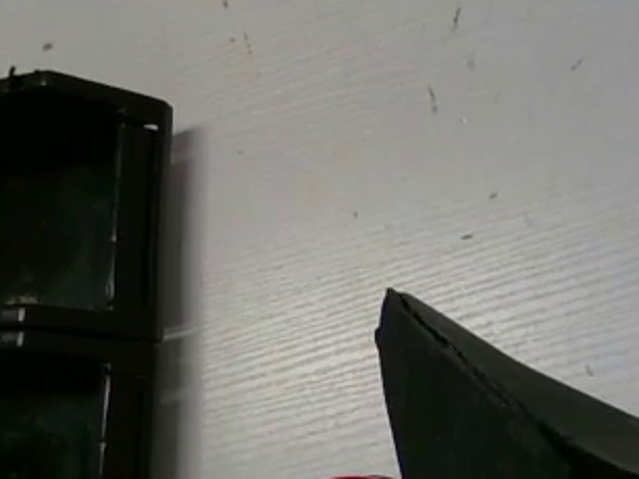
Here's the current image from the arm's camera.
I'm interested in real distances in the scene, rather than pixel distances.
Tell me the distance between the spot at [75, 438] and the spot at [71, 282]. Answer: 8.1 cm
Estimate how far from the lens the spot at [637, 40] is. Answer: 38.0 cm
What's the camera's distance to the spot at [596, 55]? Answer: 38.3 cm
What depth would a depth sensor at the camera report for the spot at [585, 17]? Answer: 38.9 cm
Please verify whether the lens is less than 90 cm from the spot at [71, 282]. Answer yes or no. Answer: Yes
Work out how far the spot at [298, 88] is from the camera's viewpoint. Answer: 41.6 cm
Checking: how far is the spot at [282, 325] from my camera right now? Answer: 38.5 cm
